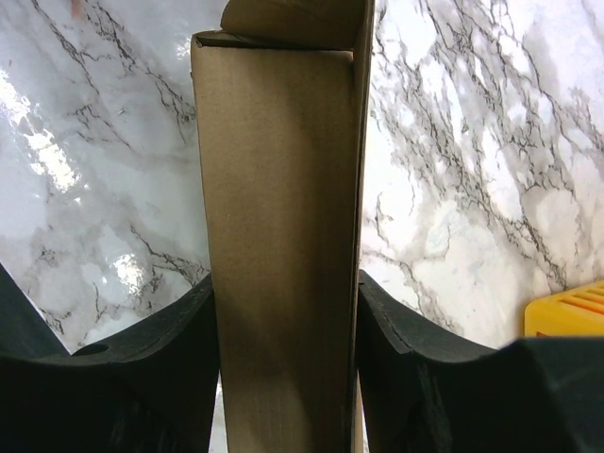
Distance from camera: which is greater, the spot at pixel (x=66, y=294) or the spot at pixel (x=239, y=109)?
(A) the spot at pixel (x=66, y=294) (B) the spot at pixel (x=239, y=109)
A
Distance from camera: which is greater, the spot at pixel (x=512, y=198) or the spot at pixel (x=214, y=397)?
(A) the spot at pixel (x=214, y=397) (B) the spot at pixel (x=512, y=198)
B
Distance from camera: which is greater, the spot at pixel (x=152, y=55) or the spot at pixel (x=287, y=197)?
(A) the spot at pixel (x=152, y=55) (B) the spot at pixel (x=287, y=197)
A
Find the distance between the spot at pixel (x=222, y=360) and the camera.
(A) 8.1 centimetres (B) 12.2 centimetres
B
